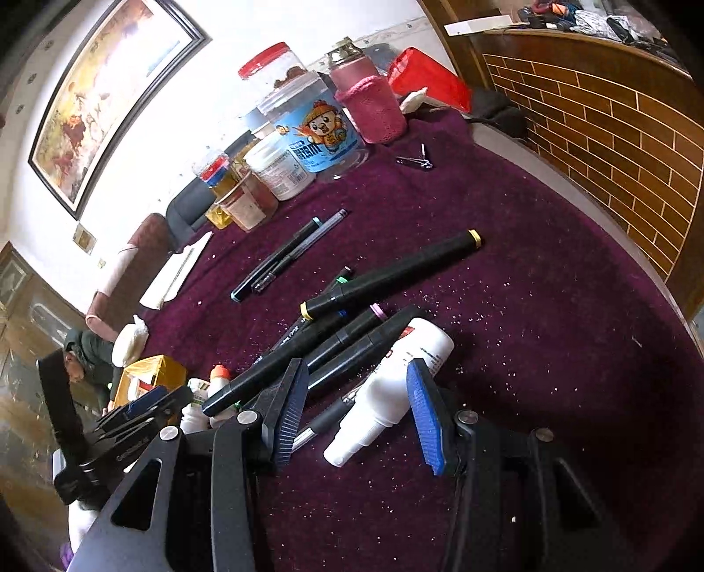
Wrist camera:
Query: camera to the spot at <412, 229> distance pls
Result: 237mm, roughly.
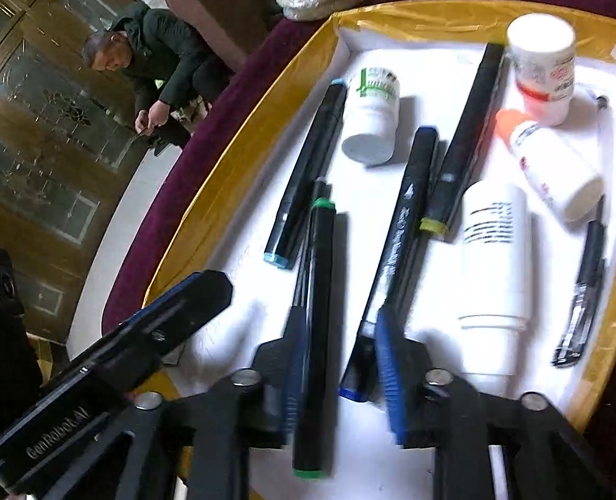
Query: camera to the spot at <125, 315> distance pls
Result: 277mm, roughly.
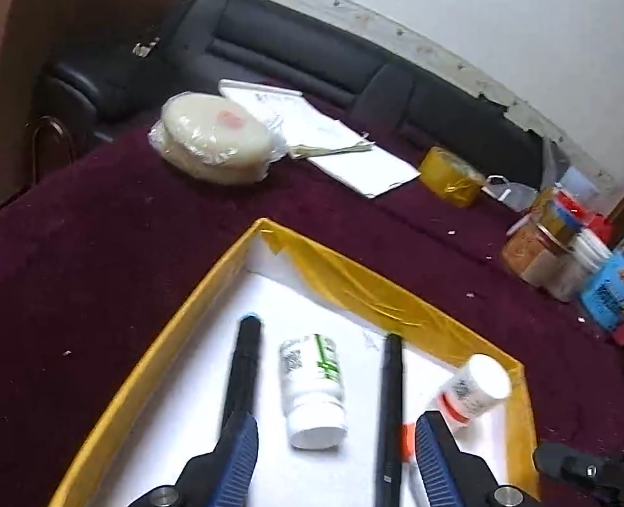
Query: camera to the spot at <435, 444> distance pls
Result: 92mm, roughly.
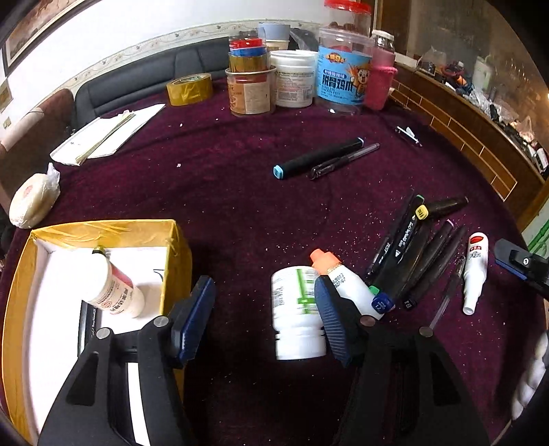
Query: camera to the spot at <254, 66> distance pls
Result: 255mm, roughly.
